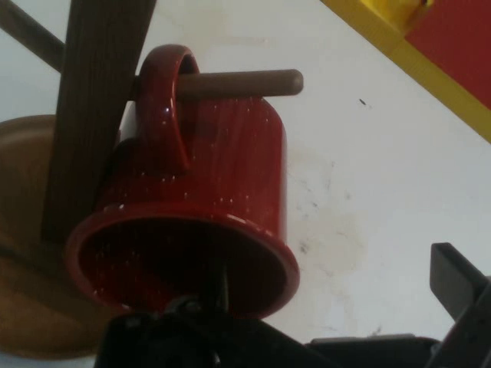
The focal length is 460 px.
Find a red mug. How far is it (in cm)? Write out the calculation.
Position in the image: (193, 191)
Edges: (111, 161), (283, 234)
Span in the image = √((283 - 111)² + (234 - 161)²) = 187 px
Physical span ≈ 7.8 cm
Distance from the camera = focal length · physical span / span in the image = 460 · 7.8 / 187 = 19.2 cm
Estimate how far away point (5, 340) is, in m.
0.23
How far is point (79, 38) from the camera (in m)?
0.15
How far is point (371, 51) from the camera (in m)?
0.53
